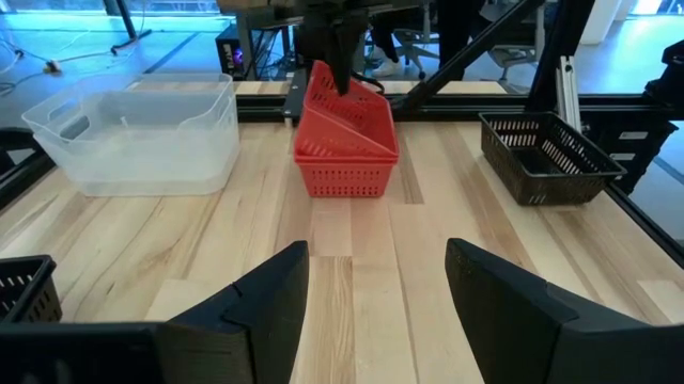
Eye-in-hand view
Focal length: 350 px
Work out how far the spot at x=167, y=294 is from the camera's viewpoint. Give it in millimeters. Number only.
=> 305
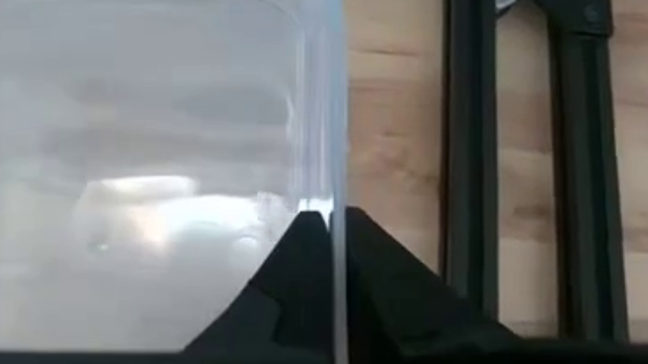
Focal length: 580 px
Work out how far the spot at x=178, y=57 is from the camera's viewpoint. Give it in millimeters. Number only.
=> 273
